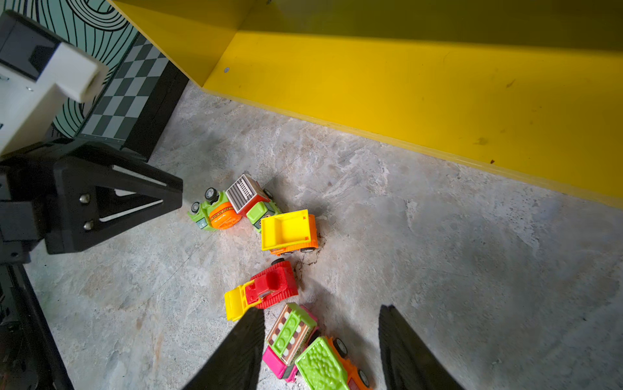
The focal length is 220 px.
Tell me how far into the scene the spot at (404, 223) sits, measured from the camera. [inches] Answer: 7.1
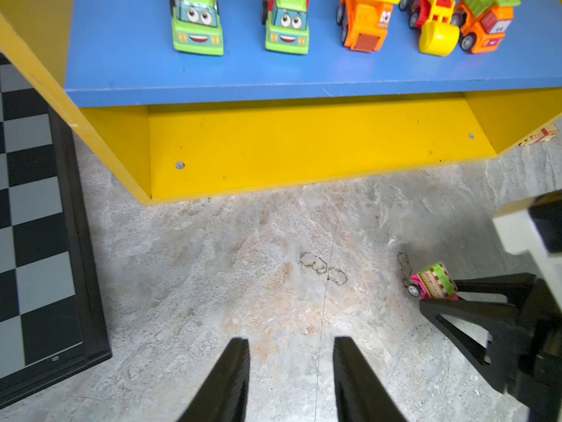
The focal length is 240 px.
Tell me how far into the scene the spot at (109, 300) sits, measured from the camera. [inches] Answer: 9.0
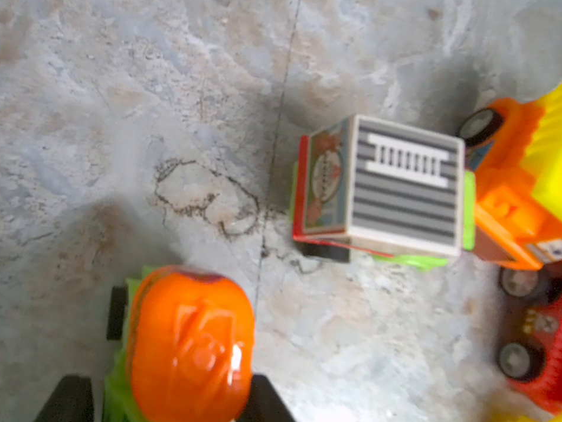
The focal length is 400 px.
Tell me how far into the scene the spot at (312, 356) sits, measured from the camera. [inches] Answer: 5.1
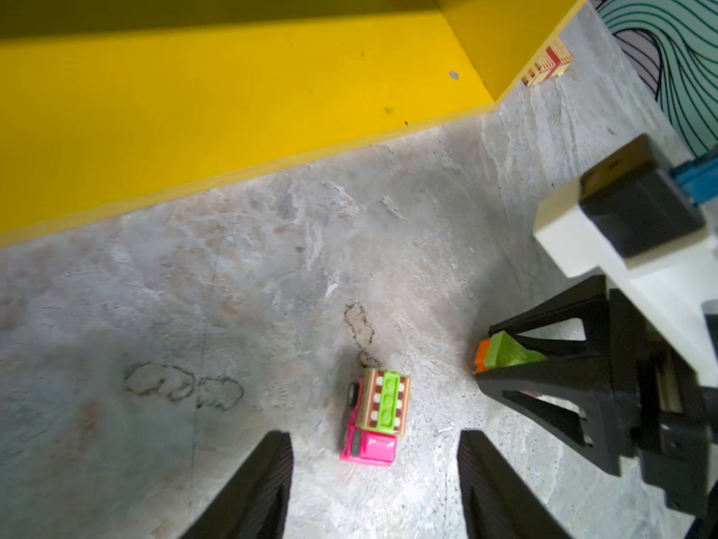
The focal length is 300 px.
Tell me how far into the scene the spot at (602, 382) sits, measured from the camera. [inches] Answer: 5.4
